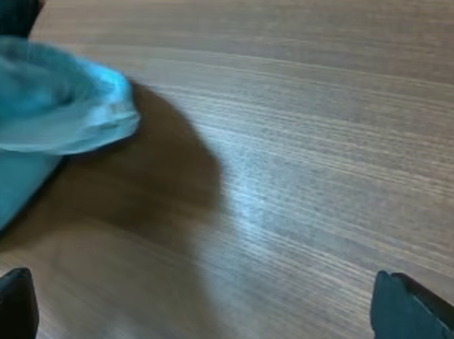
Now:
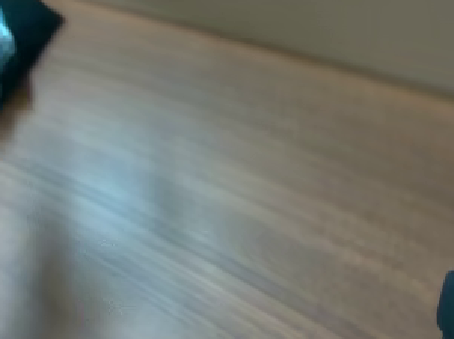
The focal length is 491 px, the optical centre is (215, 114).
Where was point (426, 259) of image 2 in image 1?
[421, 152]
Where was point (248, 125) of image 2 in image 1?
[221, 53]
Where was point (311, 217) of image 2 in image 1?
[292, 134]
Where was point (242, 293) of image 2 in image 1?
[229, 229]
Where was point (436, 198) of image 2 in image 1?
[427, 78]
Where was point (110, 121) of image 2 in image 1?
hidden
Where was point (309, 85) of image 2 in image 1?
out of view
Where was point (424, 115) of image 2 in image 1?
out of view
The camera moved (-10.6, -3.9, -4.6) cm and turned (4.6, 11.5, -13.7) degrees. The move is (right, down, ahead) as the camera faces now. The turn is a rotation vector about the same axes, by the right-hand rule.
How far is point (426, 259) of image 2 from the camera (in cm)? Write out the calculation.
In image 1: (421, 152)
Lens distortion: small
Corrected for the turn = (421, 152) rotated by (-4.6, -11.5, 13.7) degrees = (297, 223)
Parallax in x = 297 - 426 = -129 px
Pixels from centre = 297 - 215 = 82 px
Depth = (focal length × move right - pixels from centre × move ahead) / parallax = (491 × (-10.6) - 82 × (-4.6)) / (-129) = (-5204.6 - (-377.2)) / (-129) = -4827.4 / (-129) = 37.4 cm
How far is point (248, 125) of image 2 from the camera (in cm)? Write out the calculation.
In image 1: (221, 53)
Lens distortion: small
Corrected for the turn = (221, 53) rotated by (-4.6, -11.5, 13.7) degrees = (132, 83)
Parallax in x = 132 - 248 = -116 px
Pixels from centre = 132 - 215 = -83 px
Depth = (focal length × move right - pixels from centre × move ahead) / parallax = (491 × (-10.6) - (-83) × (-4.6)) / (-116) = (-5204.6 - 381.8) / (-116) = -5586.4 / (-116) = 48.2 cm
